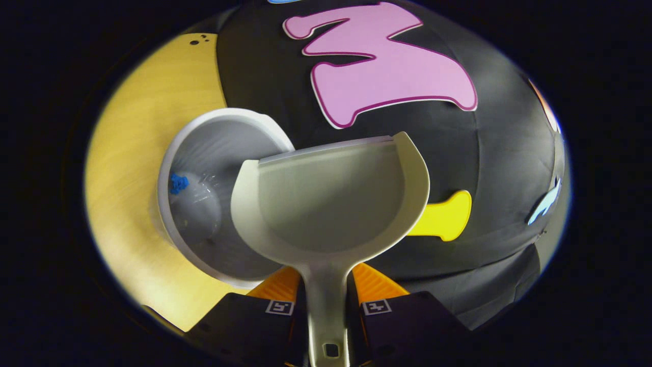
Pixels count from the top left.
Relative to the spot at pixel x=392, y=214, how far back does the spot at pixel x=283, y=205 sit?
Estimated 1.0 inches.
What depth does the camera see the grey dustpan at x=331, y=199 at?
I'd say 6.9 inches.
What depth does the camera see the spot at pixel x=388, y=148 at?
6.8 inches from the camera.
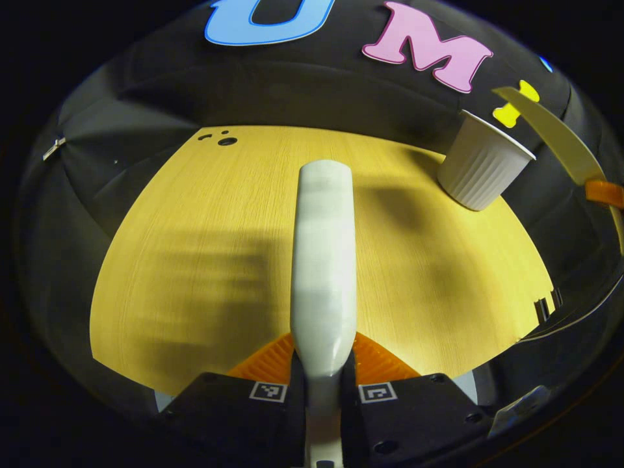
What depth does the camera see the spot at pixel x=386, y=199 at?
I'd say 15.7 inches.
What depth does the camera see the small broom at x=323, y=260 at?
4.6 inches from the camera.
